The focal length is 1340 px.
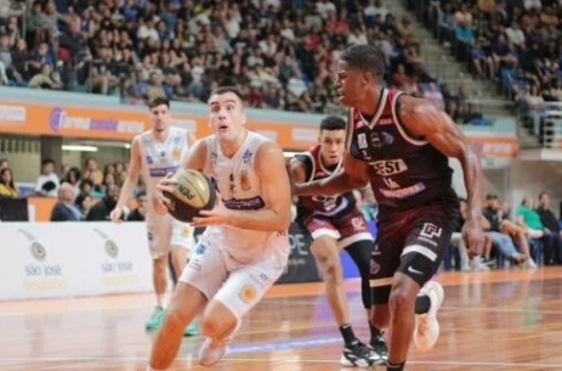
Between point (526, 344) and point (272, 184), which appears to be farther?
point (526, 344)

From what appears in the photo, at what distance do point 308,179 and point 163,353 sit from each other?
8.64 ft

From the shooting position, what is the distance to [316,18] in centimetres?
3399

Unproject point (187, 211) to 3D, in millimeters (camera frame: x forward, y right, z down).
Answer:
(7379, -515, 141)

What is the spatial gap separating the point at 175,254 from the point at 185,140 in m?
1.16

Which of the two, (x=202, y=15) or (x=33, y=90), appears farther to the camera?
(x=202, y=15)

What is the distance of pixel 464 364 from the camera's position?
10.2m

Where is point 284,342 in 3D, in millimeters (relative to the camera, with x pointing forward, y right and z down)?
(12078, 33, 1409)

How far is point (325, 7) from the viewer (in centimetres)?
3471

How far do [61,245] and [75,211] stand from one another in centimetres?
159

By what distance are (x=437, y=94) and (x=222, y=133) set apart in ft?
80.3

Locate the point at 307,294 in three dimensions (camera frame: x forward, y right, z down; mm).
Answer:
(19047, 379, 1551)

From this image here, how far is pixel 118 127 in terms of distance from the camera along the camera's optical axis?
25.1 metres

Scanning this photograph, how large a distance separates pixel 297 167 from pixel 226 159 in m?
1.61

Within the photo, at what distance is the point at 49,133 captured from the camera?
2403cm

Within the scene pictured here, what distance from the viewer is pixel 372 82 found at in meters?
7.96

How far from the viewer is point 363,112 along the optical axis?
8.04 meters

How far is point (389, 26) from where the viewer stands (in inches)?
1398

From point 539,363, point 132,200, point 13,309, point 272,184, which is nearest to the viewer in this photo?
point 272,184

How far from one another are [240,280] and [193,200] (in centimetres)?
83

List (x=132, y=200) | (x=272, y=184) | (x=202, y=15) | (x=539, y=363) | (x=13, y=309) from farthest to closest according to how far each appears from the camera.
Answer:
(x=202, y=15) → (x=132, y=200) → (x=13, y=309) → (x=539, y=363) → (x=272, y=184)

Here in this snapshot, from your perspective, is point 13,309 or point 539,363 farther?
point 13,309

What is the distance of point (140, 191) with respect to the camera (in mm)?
22426
